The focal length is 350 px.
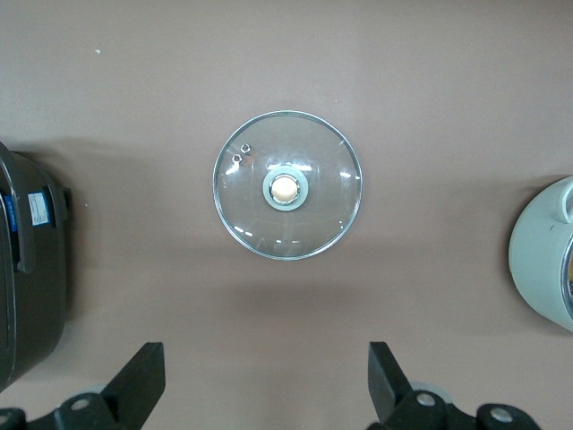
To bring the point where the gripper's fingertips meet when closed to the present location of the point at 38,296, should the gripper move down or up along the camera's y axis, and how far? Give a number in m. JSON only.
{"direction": "down", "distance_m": 0.046}

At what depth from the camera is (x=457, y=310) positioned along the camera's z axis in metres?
0.585

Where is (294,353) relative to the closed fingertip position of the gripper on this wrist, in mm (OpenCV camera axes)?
(19, 171, 437)

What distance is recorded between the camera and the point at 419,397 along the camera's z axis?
106 millimetres

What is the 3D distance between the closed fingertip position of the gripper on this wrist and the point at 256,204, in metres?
0.415

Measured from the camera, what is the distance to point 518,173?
1.810 feet

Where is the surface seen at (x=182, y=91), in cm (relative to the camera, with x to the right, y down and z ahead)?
(-16.9, -20.1, 54.6)

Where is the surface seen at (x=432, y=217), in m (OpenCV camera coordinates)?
(0.234, -0.003, 0.564)

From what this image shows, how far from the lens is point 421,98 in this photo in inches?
21.25

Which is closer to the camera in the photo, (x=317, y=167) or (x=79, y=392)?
(x=317, y=167)

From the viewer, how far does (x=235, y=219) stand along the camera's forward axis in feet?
1.876

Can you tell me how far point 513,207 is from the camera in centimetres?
55.9

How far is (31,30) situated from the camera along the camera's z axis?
1.766ft

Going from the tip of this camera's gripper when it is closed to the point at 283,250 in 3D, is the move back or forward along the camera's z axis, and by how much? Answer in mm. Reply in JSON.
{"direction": "forward", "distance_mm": 413}

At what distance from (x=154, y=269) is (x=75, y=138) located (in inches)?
9.77

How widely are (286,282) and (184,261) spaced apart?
0.576 ft

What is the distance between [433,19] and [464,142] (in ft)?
0.635

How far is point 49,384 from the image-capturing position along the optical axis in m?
0.619

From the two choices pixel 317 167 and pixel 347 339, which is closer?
pixel 317 167

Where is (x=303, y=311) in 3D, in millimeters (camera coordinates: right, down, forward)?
(23, 157, 591)

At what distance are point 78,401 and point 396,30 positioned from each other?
0.590 m

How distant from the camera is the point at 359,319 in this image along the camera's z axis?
1.936 ft

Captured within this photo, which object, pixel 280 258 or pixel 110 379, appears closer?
pixel 280 258

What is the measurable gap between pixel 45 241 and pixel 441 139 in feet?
2.011

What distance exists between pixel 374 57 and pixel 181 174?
0.356 metres
